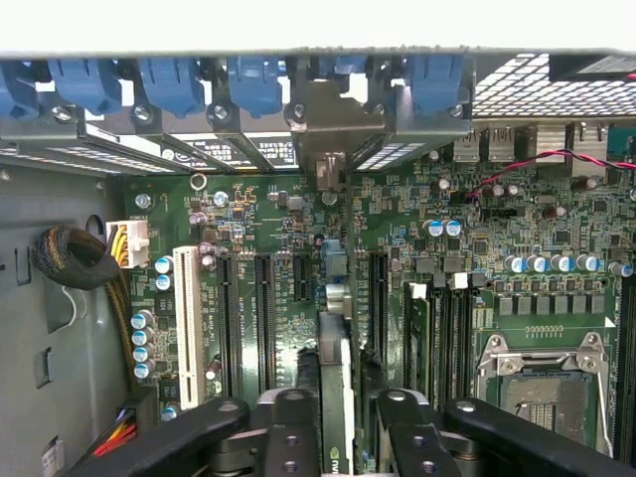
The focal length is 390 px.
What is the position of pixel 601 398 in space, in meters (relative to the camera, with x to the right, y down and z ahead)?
(0.163, 0.090, 0.222)

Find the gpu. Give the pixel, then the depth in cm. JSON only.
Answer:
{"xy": [336, 328], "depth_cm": 13.3}

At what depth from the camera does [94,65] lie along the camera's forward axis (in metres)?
0.086

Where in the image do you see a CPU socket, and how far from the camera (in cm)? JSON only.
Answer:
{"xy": [542, 389], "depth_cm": 22.1}

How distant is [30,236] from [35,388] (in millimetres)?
60

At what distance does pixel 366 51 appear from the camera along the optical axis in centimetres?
6.2

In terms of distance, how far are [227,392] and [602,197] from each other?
0.770 ft

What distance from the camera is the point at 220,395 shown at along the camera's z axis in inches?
8.55

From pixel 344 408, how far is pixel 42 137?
11.7 centimetres

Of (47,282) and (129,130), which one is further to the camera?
(47,282)

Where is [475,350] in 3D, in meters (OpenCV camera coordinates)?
(0.089, 0.060, 0.219)

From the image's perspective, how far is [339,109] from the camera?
10.0 centimetres

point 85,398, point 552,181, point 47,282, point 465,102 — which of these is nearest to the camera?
point 465,102

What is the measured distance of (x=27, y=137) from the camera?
0.100 m

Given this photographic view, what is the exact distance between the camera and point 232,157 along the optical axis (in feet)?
0.544

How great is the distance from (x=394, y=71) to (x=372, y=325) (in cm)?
14.7

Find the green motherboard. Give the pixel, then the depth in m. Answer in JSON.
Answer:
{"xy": [278, 218], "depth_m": 0.211}

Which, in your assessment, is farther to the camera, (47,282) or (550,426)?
(550,426)

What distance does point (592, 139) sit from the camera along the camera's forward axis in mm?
183

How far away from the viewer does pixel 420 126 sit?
0.335 ft
